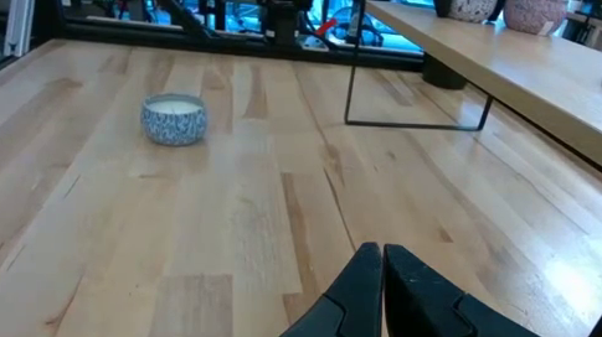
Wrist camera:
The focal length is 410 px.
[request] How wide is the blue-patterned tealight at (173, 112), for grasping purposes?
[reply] 2.3 inches.
